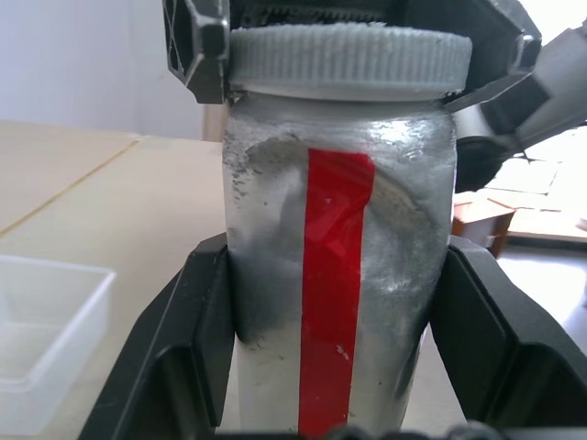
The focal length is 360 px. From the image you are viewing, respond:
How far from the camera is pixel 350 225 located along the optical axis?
6.6 centimetres

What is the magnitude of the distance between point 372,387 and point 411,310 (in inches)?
0.81

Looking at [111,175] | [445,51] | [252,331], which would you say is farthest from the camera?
[111,175]

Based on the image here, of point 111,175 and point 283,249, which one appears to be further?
point 111,175

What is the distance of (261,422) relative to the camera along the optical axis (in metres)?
0.091

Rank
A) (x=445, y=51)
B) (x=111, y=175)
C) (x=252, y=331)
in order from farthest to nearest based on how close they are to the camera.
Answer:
1. (x=111, y=175)
2. (x=252, y=331)
3. (x=445, y=51)

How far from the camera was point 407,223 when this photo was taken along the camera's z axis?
68 millimetres

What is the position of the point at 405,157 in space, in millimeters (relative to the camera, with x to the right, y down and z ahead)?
(20, -11, 64)

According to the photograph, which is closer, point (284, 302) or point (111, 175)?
point (284, 302)

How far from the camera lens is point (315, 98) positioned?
0.204ft

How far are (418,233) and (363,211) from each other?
0.013 metres

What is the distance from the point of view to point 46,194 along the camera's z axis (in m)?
0.370

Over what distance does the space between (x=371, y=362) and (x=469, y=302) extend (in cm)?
2.4

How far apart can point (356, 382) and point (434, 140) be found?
0.054 m

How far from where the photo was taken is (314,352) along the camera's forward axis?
0.076m

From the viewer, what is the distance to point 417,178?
0.065 meters

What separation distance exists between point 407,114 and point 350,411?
6.6cm

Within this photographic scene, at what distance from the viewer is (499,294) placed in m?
0.065

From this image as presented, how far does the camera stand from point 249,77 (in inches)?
2.51

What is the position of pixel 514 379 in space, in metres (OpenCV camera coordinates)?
(0.037, 0.027, 0.061)

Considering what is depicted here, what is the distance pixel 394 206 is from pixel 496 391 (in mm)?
37

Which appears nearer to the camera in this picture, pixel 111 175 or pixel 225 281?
pixel 225 281

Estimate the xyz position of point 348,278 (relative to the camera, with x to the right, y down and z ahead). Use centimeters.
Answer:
(1.0, 1.1, 6.9)
